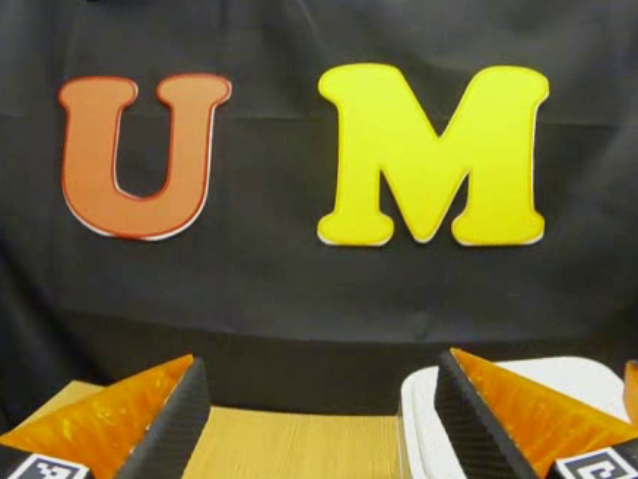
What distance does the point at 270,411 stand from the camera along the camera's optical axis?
72.8 centimetres

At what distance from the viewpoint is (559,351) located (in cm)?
67.8

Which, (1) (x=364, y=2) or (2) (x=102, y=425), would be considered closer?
(2) (x=102, y=425)

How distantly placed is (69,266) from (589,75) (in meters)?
0.920

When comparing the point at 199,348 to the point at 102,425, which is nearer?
the point at 102,425

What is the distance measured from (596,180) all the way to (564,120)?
0.118 metres

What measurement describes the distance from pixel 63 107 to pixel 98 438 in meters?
0.769

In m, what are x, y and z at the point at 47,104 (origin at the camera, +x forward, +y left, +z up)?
(0.689, 0.482, 0.248)

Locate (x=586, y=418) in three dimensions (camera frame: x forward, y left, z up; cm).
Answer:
(9.6, -6.5, -5.4)

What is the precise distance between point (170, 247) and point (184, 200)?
86 millimetres

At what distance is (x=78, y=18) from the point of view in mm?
665

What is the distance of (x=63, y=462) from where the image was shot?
78mm

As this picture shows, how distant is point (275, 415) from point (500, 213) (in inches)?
19.73

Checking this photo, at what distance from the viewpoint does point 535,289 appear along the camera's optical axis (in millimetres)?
664

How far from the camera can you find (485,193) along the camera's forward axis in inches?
25.01

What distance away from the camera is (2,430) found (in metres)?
0.794

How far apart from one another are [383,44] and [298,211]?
0.302 meters

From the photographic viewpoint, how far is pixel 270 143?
66.0cm

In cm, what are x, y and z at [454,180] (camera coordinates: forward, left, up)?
(63.5, -19.2, 9.1)

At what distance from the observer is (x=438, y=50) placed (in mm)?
603
